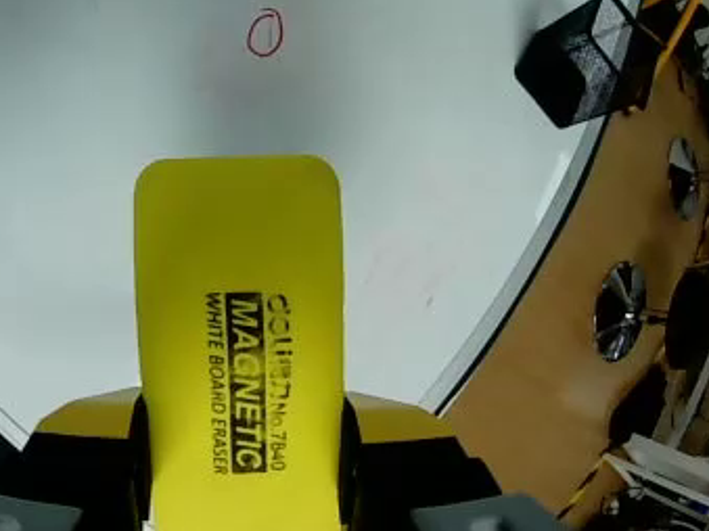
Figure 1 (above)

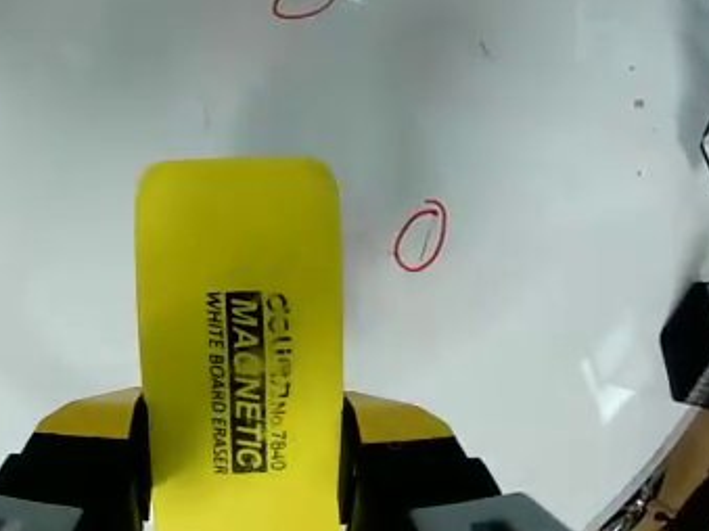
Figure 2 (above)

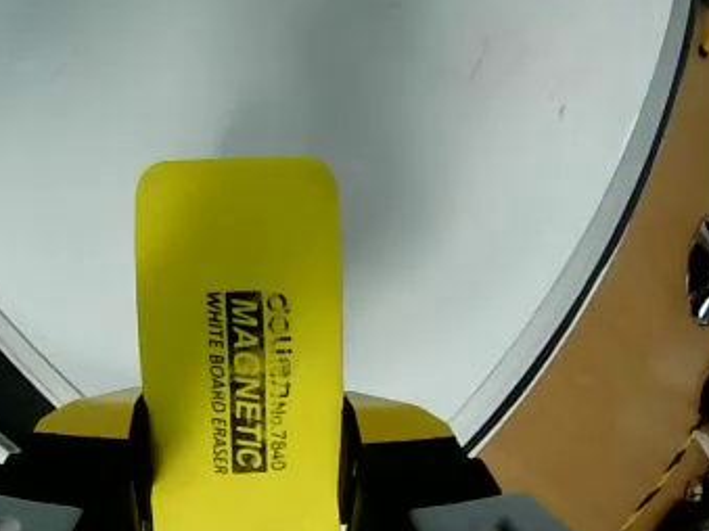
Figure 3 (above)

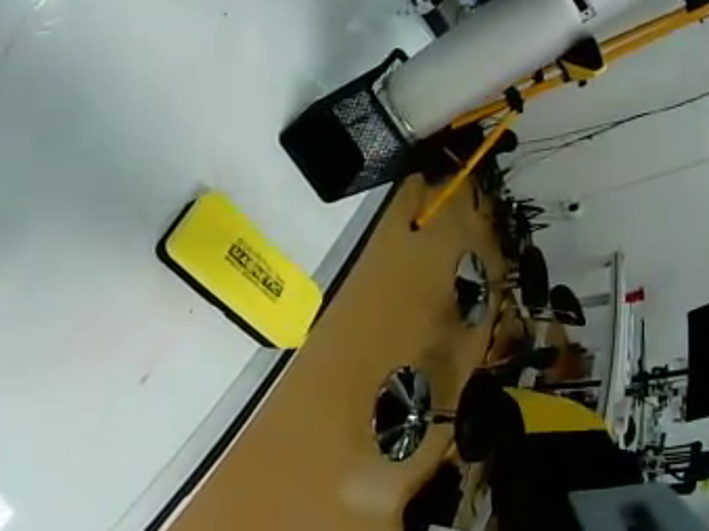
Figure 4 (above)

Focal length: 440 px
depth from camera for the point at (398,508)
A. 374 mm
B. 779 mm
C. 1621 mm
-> C. 1621 mm
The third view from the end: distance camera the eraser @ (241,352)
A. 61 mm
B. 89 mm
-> B. 89 mm
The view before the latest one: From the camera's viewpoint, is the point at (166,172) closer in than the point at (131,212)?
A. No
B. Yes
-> B. Yes
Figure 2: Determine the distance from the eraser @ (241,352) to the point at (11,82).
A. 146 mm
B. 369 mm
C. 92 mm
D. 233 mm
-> D. 233 mm
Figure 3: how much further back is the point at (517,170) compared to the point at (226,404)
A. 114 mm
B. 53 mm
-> A. 114 mm
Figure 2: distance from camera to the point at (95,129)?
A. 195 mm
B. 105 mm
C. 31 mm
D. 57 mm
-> A. 195 mm
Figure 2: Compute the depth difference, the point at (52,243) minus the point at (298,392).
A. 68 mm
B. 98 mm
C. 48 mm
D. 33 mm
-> B. 98 mm
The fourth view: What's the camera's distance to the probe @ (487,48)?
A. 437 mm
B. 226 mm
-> B. 226 mm
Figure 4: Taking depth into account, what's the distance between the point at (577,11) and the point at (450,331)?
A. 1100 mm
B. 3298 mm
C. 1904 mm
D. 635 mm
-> C. 1904 mm
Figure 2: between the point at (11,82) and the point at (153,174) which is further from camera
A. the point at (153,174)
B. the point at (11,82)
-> B. the point at (11,82)
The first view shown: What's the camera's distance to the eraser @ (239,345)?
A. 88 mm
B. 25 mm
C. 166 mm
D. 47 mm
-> A. 88 mm
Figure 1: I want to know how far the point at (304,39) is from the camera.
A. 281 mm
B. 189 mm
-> A. 281 mm
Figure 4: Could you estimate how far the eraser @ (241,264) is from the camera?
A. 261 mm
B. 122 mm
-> A. 261 mm
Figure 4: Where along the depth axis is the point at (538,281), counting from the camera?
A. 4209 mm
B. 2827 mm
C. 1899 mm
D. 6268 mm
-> C. 1899 mm
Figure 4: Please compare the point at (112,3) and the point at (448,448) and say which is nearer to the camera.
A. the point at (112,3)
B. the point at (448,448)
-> A. the point at (112,3)
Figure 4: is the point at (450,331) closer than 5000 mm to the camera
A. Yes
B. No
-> A. Yes
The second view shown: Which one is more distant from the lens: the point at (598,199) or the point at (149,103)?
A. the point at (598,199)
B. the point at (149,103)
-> A. the point at (598,199)
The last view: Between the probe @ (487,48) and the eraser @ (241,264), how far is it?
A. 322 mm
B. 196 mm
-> B. 196 mm
